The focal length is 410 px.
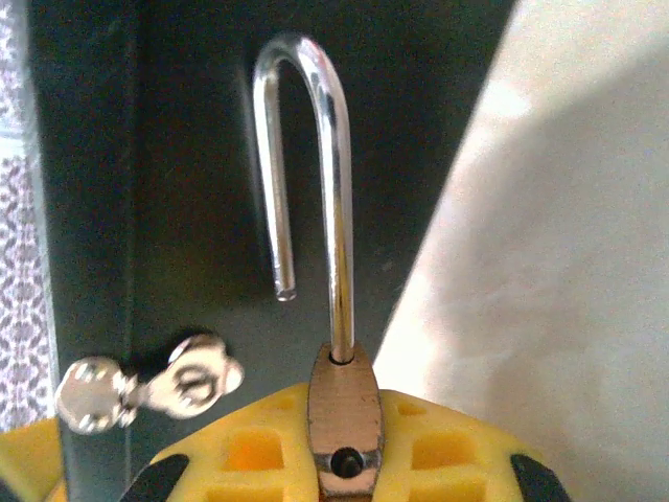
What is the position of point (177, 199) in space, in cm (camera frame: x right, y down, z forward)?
(-3.1, -1.1, 8.1)

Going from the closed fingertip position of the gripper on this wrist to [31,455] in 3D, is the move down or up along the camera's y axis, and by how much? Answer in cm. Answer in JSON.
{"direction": "down", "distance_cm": 4.1}

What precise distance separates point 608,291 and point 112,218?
0.09m

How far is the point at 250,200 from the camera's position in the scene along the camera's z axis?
8.9 cm

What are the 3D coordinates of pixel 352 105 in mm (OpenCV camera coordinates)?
(4, -32, 87)

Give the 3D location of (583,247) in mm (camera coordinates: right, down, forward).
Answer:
(45, -1, 73)

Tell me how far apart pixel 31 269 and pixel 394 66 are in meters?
0.72

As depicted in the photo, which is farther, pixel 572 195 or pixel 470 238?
pixel 470 238

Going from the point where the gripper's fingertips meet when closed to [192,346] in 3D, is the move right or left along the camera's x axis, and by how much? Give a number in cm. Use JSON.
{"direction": "left", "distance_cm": 3.5}

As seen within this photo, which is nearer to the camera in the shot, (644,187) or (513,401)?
(644,187)

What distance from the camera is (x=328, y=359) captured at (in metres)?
0.09

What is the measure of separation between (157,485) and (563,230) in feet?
0.26

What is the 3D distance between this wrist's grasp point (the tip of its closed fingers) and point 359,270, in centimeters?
3.7

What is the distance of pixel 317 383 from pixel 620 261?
59mm

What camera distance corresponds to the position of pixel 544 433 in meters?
0.08

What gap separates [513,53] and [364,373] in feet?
0.24

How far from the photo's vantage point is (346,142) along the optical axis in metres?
0.07

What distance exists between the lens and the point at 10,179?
0.64m

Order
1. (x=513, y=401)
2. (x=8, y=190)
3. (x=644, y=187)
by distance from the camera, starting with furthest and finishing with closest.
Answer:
(x=8, y=190) > (x=513, y=401) > (x=644, y=187)

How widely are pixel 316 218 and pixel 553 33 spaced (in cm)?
6.0

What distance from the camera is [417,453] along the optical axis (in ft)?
0.23

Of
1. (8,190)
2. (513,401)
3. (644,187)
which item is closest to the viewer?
(644,187)

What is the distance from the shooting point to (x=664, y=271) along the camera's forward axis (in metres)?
0.06

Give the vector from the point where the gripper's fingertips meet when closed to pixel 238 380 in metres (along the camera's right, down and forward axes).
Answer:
(-0.027, -0.001, 0.020)

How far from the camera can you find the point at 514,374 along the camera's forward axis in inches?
3.39

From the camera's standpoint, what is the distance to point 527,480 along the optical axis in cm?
5.7

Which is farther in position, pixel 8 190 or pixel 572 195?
pixel 8 190
